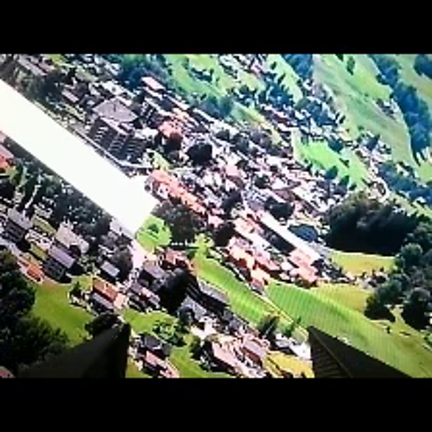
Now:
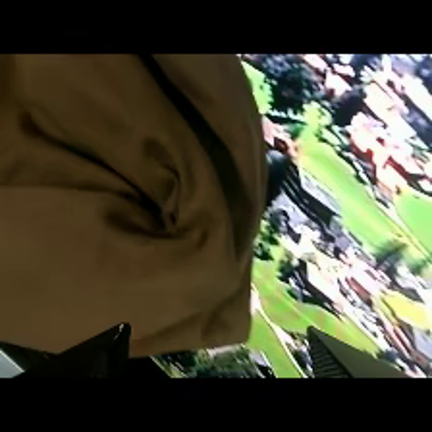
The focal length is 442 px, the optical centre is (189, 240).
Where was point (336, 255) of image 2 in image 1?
[231, 333]
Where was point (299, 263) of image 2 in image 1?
[206, 343]
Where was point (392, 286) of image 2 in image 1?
[273, 348]
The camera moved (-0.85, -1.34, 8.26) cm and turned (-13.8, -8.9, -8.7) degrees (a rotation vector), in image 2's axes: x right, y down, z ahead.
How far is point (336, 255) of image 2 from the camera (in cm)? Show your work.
Match in image 1: (231, 333)
Lens distortion: small
Without the rotation = (231, 333) rotated by (13.8, 8.9, 8.7) degrees = (293, 237)
Parallax in x = 293 - 336 = -43 px
Pixels from centre = 293 - 189 = 104 px
Depth = (focal length · move right - pixels from centre · move ahead) / parallax = (442 · (-0.85) - 104 · 8.26) / (-43) = (-375.7 - 859.04) / (-43) = -1234.74 / (-43) = 28.7 cm
